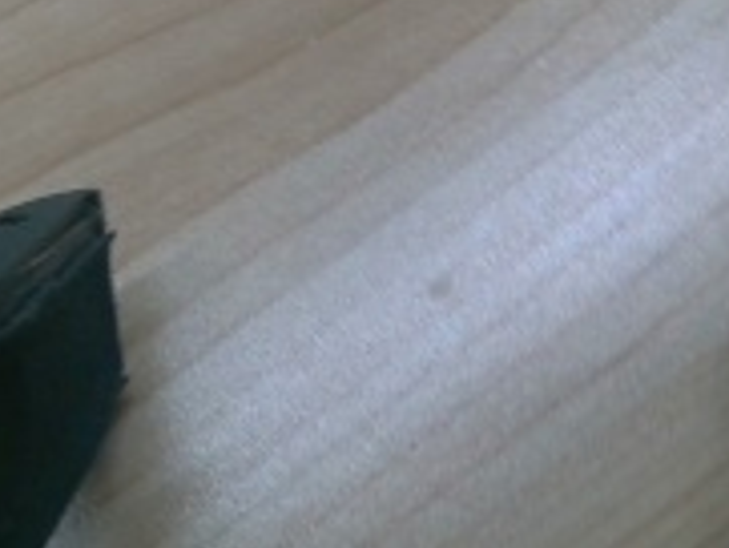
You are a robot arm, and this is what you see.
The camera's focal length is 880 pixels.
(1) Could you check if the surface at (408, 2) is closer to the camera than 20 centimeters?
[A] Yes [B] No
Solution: [A] Yes
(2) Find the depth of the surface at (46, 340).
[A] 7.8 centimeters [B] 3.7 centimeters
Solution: [A] 7.8 centimeters
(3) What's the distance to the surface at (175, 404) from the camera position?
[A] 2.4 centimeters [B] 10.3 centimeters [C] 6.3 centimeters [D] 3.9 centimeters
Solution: [B] 10.3 centimeters
